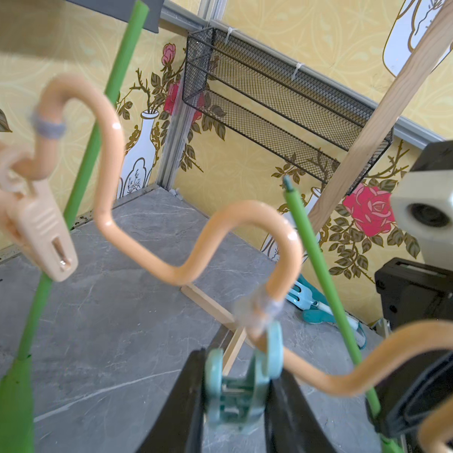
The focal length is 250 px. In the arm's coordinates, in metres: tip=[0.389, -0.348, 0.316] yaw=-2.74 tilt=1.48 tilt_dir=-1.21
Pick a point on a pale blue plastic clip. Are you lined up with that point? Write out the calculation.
Pale blue plastic clip: pixel (260, 366)
Spot straight below the gripper: (230, 362)
Offset right in the image ≈ 0.002 m
Offset up in the image ≈ -0.010 m
Image right, in the arm's axes = (cos(yaw), sin(yaw)) = (cos(-2.74), sin(-2.74)) = (-0.920, -0.391)
Image up, in the arm's axes = (-sin(yaw), cos(yaw)) = (0.391, -0.920)
Move = offset right × image right + offset up × image up = 0.002 × (-0.920, -0.391) + (-0.010) × (0.391, -0.920) = (-0.006, 0.008) m
Goal = tip + move = (0.389, -0.348) + (-0.006, 0.008) = (0.383, -0.340) m
Length of the move = √((-0.006)² + 0.008²) = 0.010 m
Lined up (within 0.02 m)? 0.010 < 0.02, so yes
